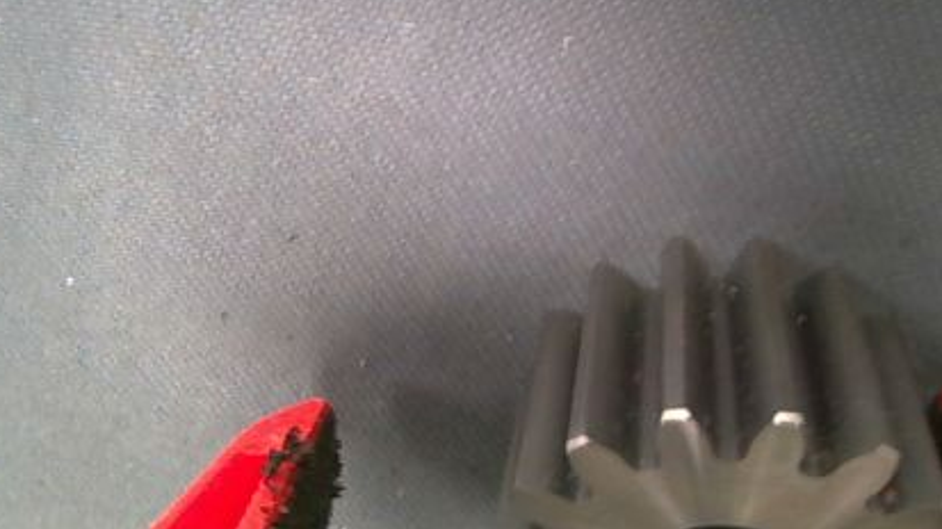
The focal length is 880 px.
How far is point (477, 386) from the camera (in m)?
0.10
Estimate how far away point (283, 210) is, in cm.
9.1
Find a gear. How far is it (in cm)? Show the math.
Position in the image: (726, 505)
Edges: (509, 474), (940, 474)
Apparent size = 940 - 509 = 431 px
True size ≈ 3.7 cm
Distance from the camera = focal length × true size / apparent size = 880 × 3.7 / 431 = 7.6 cm
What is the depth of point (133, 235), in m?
0.09
